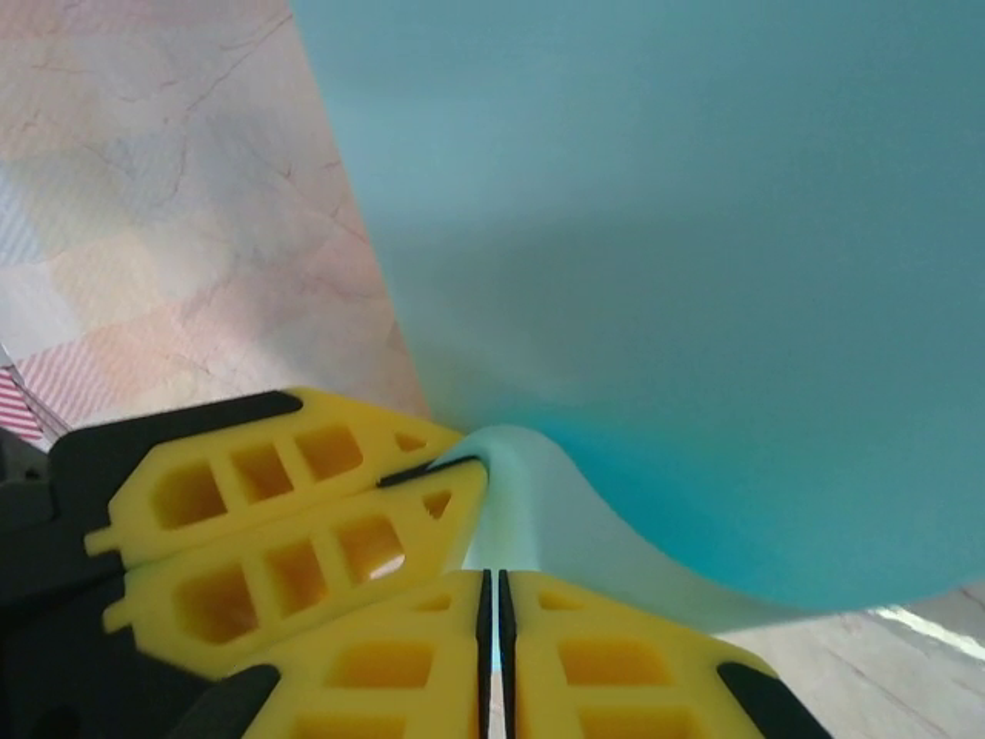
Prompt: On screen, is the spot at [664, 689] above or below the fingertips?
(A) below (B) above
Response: (A) below

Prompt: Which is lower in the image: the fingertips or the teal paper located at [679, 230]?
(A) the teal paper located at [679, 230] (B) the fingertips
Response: (B) the fingertips

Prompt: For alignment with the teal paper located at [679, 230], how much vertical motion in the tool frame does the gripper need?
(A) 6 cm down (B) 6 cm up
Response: (B) 6 cm up

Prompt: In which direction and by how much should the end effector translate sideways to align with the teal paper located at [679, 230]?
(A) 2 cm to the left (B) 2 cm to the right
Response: (B) 2 cm to the right

